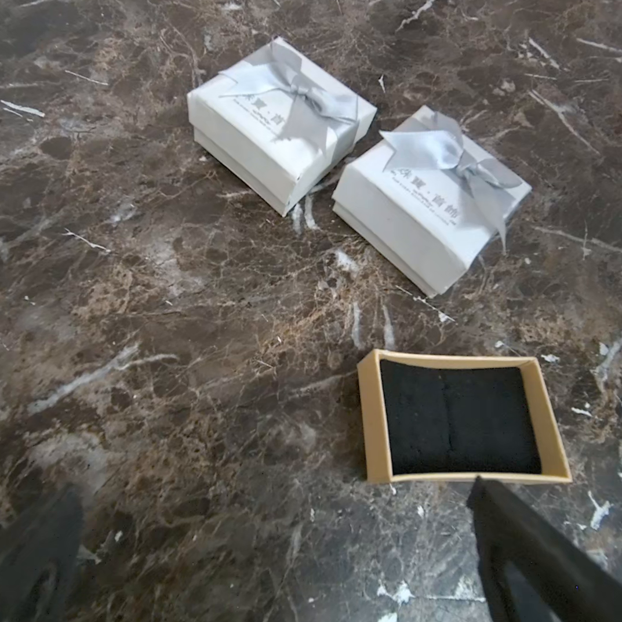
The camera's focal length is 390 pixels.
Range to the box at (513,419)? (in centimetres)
16.7 cm
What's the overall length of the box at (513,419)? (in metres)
0.081 m
